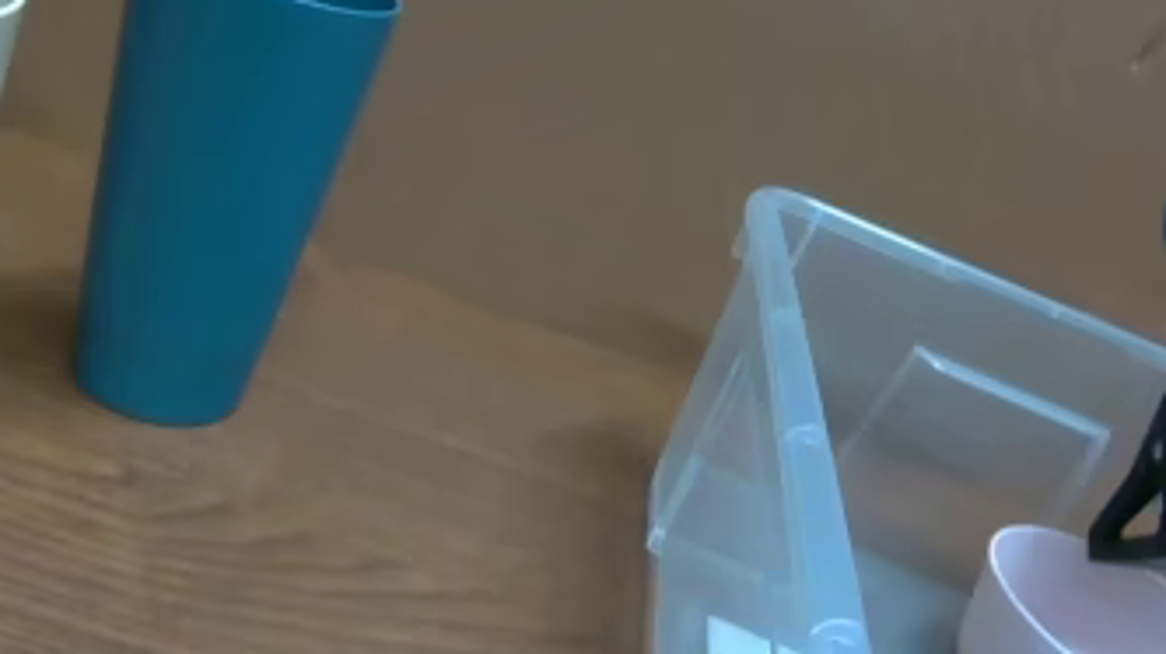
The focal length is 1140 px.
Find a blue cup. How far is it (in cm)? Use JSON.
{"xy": [260, 22], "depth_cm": 33.7}
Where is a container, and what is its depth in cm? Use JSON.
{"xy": [915, 410], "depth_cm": 49.1}
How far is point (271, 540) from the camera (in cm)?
38.7
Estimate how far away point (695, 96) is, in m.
0.562
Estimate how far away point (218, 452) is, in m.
0.418
